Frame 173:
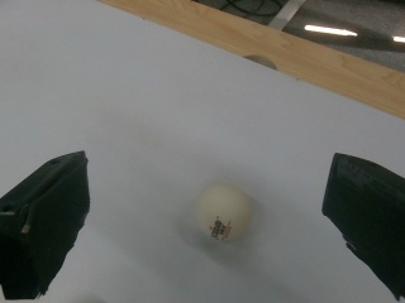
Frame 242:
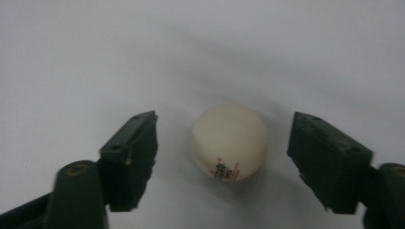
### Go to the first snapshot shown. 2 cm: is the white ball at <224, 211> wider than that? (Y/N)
Y

